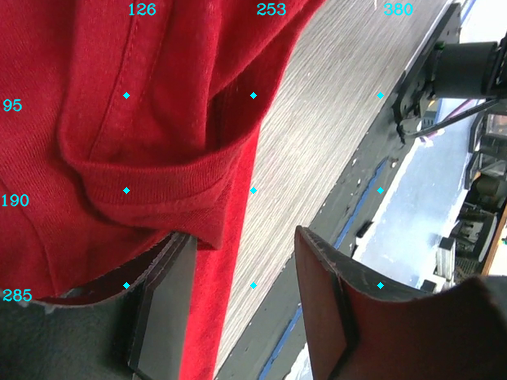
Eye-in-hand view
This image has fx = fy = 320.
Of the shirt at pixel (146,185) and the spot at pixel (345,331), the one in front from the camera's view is the spot at pixel (345,331).
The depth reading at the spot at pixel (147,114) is 106mm.
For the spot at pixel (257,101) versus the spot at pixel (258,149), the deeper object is the spot at pixel (258,149).
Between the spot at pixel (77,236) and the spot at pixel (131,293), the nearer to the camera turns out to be the spot at pixel (131,293).
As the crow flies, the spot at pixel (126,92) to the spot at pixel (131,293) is 61mm.
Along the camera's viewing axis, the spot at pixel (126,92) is 99mm out.
